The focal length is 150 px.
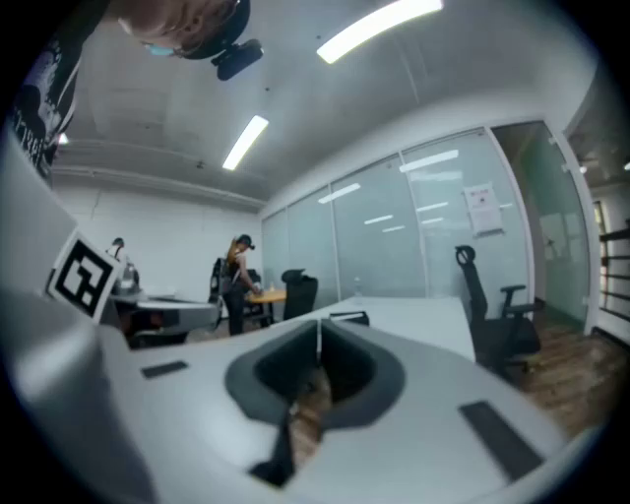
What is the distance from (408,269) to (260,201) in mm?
3420

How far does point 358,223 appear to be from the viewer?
184.5cm

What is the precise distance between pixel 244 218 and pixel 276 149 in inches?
73.39

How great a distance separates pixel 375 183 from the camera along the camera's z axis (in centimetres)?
170.8

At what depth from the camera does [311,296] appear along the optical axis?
1.298 metres

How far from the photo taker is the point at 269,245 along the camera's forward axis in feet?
10.803

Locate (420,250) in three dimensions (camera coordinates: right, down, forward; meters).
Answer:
(1.034, 0.022, 1.343)

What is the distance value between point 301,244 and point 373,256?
129.3cm

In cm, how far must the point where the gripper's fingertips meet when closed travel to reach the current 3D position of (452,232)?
166.3

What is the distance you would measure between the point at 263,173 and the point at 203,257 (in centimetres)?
239.8

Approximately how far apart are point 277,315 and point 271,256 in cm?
129.7

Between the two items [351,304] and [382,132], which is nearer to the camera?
[351,304]

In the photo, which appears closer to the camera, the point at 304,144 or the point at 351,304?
the point at 351,304

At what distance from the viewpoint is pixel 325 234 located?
2.205 m

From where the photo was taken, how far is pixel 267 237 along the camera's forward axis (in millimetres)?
3389

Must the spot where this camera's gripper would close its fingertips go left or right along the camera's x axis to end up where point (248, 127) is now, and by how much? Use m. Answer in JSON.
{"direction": "left", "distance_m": 0.907}

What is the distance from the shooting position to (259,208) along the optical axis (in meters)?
3.766

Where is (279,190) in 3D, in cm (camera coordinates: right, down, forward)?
(-94.6, -134.0, 320.7)

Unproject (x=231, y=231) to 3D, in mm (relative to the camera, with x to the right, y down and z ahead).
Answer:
(-2132, -401, 3240)

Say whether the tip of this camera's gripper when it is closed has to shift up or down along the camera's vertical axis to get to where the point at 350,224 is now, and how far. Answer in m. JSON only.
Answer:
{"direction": "up", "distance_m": 0.366}

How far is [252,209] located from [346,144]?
2846 millimetres

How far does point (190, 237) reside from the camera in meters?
2.581

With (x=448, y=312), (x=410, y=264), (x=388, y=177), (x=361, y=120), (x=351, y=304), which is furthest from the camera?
(x=361, y=120)

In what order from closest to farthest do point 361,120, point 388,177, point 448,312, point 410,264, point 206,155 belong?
point 448,312
point 410,264
point 388,177
point 361,120
point 206,155

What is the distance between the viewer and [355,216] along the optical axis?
6.172ft

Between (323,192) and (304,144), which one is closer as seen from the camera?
(323,192)

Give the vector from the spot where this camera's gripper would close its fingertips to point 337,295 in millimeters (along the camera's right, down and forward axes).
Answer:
(246, 609, 1883)
